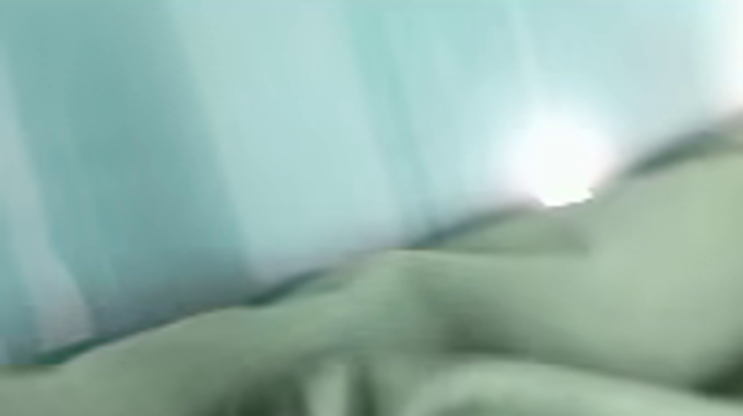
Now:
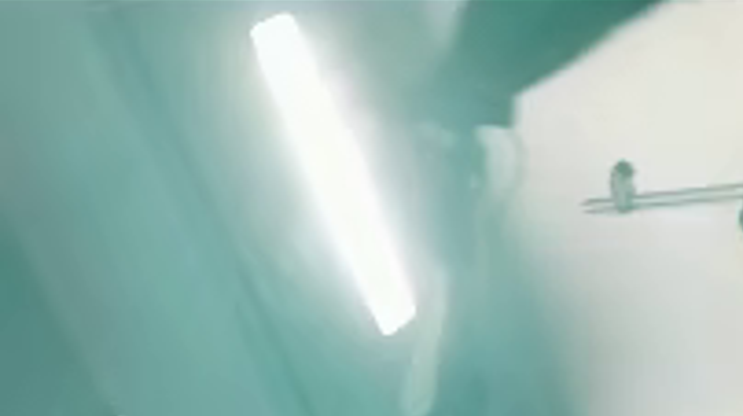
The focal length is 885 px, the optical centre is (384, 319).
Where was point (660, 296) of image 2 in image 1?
out of view
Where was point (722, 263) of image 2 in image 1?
out of view
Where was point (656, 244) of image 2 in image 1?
out of view
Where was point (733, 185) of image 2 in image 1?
out of view
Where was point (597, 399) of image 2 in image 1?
out of view
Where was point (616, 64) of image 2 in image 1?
out of view
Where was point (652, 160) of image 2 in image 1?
out of view
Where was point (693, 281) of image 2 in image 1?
out of view
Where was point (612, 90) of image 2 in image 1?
out of view
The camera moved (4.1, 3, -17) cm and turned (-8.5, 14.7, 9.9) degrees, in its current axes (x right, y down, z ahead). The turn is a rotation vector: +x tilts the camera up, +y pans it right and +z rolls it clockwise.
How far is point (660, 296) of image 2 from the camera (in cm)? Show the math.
Match in image 1: out of view, so can't triangulate
Estimated depth ≈ 64.4 cm
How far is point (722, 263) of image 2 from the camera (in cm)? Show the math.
Match in image 1: out of view, so can't triangulate
Estimated depth ≈ 70.3 cm
